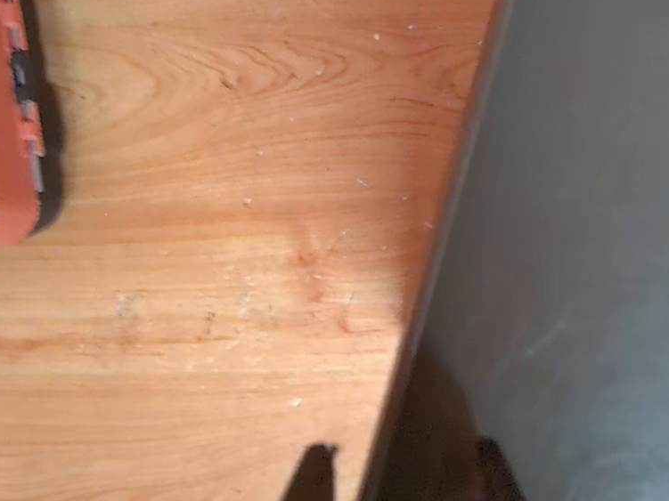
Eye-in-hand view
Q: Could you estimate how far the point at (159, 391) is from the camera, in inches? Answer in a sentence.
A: In this image, the depth of the point at (159, 391) is roughly 13.5 inches.
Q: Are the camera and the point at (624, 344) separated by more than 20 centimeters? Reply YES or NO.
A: NO
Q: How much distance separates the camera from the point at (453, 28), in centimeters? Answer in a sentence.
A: The estimated depth of the point at (453, 28) from the camera is 28.3 centimeters.
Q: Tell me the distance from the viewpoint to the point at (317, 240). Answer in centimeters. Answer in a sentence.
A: Seen from the camera, the point at (317, 240) lies at a depth of 31.3 centimeters.
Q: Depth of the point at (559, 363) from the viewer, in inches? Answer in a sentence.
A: The camera is separated from the point at (559, 363) by 3.7 inches.
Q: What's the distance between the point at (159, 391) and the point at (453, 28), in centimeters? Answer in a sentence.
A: The straight-line distance between the point at (159, 391) and the point at (453, 28) is 23.3 centimeters.
